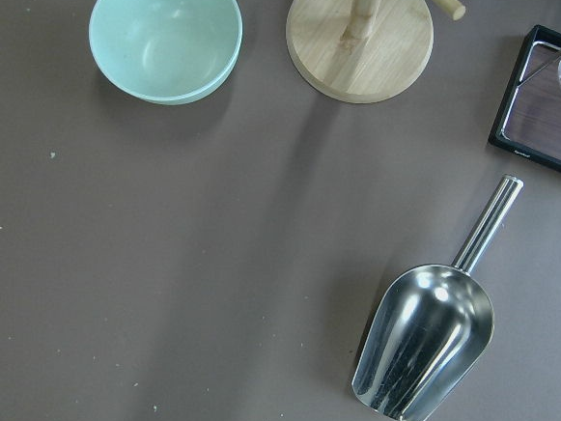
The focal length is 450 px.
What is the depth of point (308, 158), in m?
0.438
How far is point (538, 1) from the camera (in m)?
0.472
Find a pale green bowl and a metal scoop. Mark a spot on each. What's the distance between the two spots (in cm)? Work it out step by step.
Pale green bowl: at (166, 30), depth ~ 43.8 cm
Metal scoop: at (432, 326), depth ~ 39.2 cm
Difference across the image ~ 37.2 cm
Depth difference = 43.8 - 39.2 = 4.6 cm
Total distance = sqrt(difference across the image**2 + depth difference**2) = sqrt(37.2**2 + 4.6**2) = 37.5 cm
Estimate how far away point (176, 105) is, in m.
0.441
